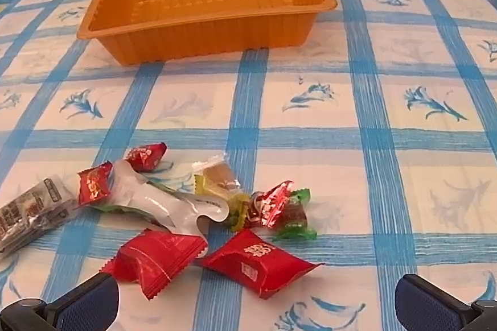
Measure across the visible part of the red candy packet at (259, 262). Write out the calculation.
Actual span ≈ 3.1 cm
Opposite edges: (248, 288), (269, 243)
Span in pixels = √((269 - 248)² + (288 - 243)²) = 50 px
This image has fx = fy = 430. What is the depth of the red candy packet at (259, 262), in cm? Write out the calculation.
Distance from the camera = focal length · actual span / span in pixels = 430 · 3.1 / 50 = 26.7 cm
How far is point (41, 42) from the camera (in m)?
0.524
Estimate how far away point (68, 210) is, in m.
0.311
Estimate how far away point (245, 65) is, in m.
0.443
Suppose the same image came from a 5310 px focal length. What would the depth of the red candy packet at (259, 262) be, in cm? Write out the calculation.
Distance from the camera = focal length · actual span / span in pixels = 5310 · 3.1 / 50 = 329.2 cm
